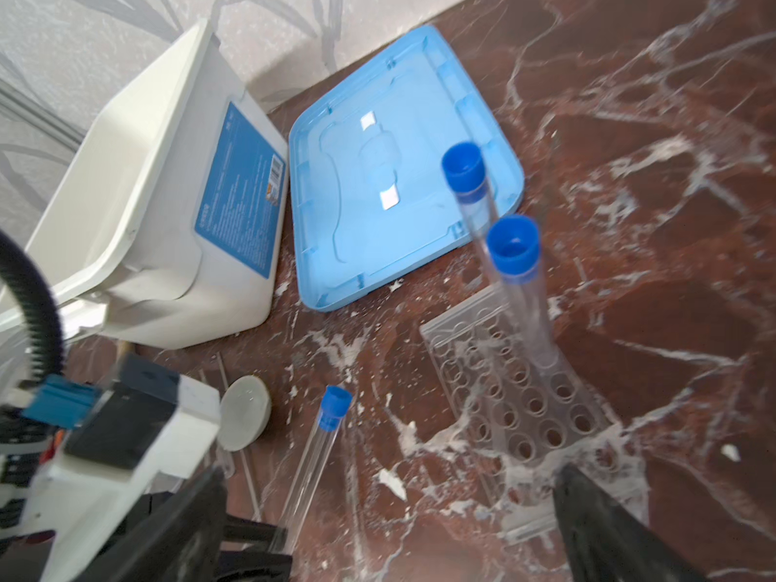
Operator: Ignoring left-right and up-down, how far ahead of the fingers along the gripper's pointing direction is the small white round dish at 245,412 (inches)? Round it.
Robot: about 7 inches
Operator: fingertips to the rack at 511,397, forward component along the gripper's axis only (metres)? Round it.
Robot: about 0.11 metres
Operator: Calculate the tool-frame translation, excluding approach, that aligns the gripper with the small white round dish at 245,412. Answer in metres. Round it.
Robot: left 0.14 metres, down 0.16 metres
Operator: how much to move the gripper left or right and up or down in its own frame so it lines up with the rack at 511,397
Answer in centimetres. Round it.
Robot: right 9 centimetres, down 8 centimetres
